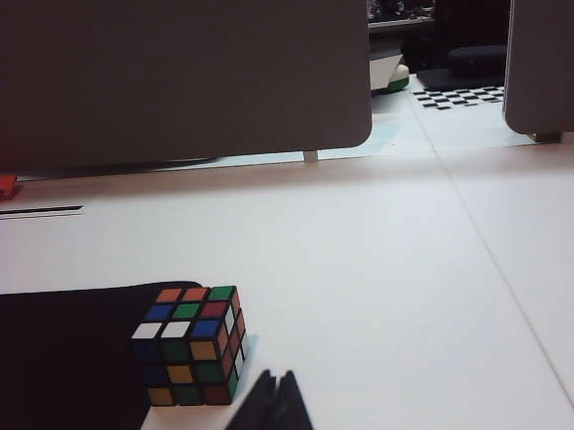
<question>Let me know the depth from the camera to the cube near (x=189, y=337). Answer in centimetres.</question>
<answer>28.4 centimetres</answer>
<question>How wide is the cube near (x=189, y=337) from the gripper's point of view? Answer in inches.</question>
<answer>3.1 inches</answer>
